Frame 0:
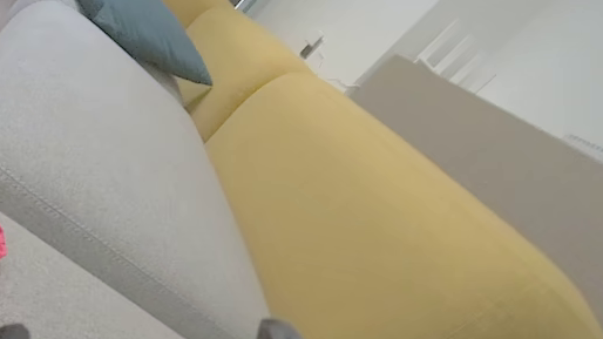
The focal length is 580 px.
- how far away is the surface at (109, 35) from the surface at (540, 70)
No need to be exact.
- 125 cm
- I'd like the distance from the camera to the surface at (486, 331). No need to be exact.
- 77 cm
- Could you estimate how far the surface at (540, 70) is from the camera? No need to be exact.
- 198 cm
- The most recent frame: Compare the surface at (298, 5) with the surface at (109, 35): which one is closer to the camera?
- The surface at (109, 35)
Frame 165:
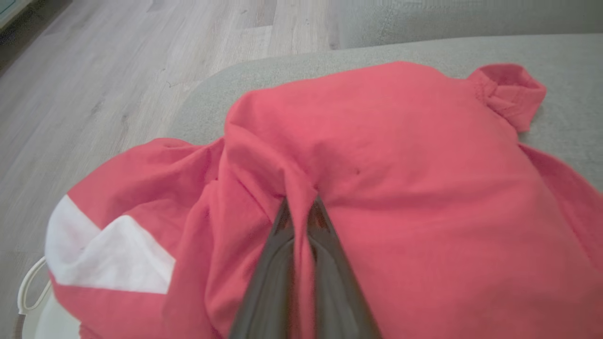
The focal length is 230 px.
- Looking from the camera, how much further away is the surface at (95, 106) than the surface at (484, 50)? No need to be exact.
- 66 cm
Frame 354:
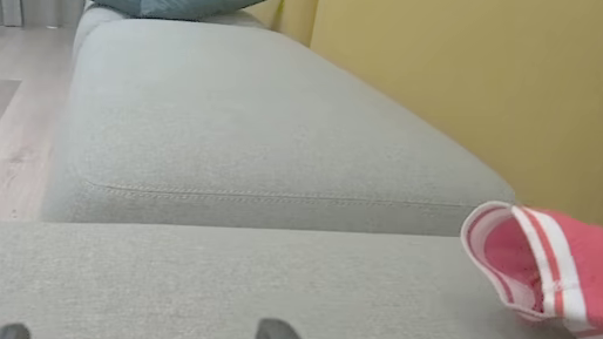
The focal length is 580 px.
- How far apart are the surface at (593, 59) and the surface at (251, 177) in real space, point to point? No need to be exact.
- 41 cm
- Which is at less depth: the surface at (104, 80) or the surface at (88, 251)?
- The surface at (88, 251)
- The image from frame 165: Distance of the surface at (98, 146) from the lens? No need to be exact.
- 76 cm
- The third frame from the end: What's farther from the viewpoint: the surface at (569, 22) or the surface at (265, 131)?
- The surface at (569, 22)
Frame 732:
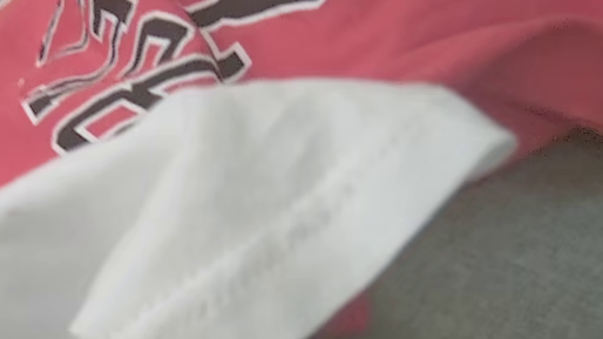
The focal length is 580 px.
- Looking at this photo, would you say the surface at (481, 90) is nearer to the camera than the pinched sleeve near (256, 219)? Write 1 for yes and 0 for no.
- 0
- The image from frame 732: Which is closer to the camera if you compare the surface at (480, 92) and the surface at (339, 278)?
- The surface at (339, 278)
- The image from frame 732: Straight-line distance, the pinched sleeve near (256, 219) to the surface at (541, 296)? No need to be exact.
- 9 cm
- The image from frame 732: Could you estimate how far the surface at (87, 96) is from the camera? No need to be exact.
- 17 cm
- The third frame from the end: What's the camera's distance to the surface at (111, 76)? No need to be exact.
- 94 cm
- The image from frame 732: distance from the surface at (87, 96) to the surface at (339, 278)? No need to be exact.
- 12 cm
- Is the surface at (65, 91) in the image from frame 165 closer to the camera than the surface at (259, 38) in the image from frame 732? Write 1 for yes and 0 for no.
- 0
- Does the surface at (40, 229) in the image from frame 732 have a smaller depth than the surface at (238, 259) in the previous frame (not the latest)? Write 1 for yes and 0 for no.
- 1
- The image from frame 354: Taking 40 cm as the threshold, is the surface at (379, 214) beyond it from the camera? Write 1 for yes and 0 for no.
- 1
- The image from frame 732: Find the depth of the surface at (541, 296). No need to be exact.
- 15 cm
